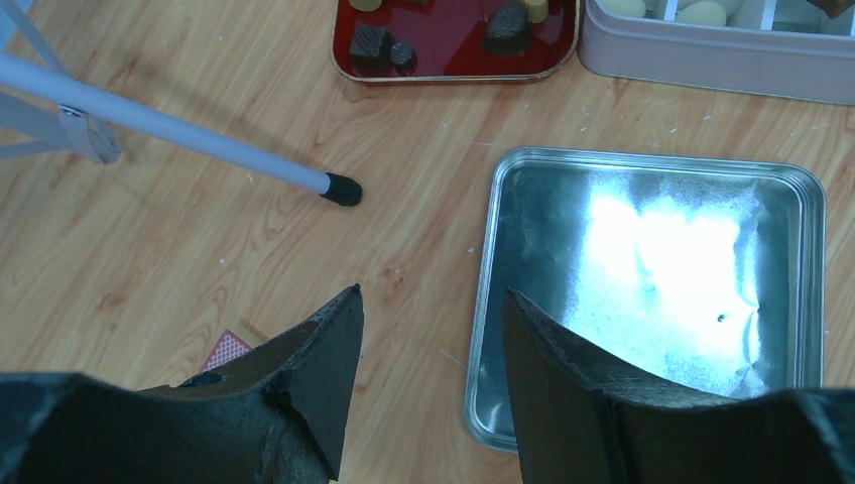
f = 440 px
<question>Is the gripper's fingertip position short of the silver metal tray near (660, 247) after moving 10 centimetres forward?</question>
<answer>no</answer>
<question>Seen from the wrist camera, is moving the red tray near (444, 27) toward the silver metal tray near (660, 247) a move to the right or to the left?</question>
<answer>right</answer>
<question>To place the silver metal tray near (660, 247) at the red tray near (444, 27), would a person move it down or up in the picture?</question>
<answer>up</answer>
<question>In the direction the gripper is pointing, would moving 40 centimetres take the fingertips beyond the red tray near (444, 27)?</question>
<answer>yes</answer>
